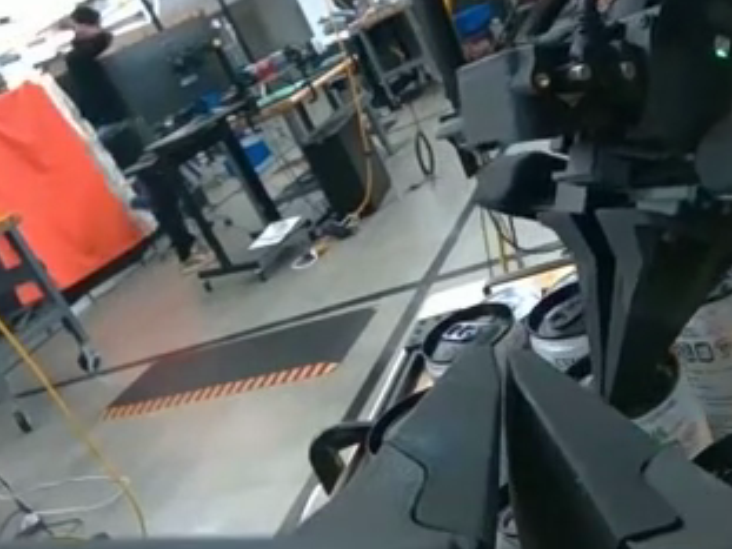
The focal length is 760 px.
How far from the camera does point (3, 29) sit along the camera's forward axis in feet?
16.037

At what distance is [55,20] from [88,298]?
6.090ft

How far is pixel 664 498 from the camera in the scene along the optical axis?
6.2 cm

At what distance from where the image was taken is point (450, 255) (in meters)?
3.459

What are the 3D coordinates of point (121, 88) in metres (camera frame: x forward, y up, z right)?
(4.242, 1.017, -1.324)

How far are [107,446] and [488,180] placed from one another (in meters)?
3.301

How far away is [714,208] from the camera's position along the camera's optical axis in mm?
259

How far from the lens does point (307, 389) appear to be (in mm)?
2951

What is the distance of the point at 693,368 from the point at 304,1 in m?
5.498

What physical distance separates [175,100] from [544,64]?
4305 millimetres

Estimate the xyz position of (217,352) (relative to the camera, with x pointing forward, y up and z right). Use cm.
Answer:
(375.4, -37.0, -70.1)

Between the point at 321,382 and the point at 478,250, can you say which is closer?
the point at 321,382

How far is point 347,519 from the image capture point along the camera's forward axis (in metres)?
0.061

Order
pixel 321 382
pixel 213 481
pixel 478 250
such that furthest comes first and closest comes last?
pixel 478 250 → pixel 321 382 → pixel 213 481

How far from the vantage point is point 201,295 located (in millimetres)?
4727

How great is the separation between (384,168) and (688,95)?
463.6 centimetres

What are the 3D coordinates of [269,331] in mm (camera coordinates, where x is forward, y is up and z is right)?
(3696, -266, -449)

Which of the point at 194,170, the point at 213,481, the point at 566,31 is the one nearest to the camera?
the point at 566,31

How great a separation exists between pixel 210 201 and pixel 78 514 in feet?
8.379

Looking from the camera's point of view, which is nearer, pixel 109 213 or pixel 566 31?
pixel 566 31

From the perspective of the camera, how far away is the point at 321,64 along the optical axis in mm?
4967

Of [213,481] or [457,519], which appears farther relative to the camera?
[213,481]

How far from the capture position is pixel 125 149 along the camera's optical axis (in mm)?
4501
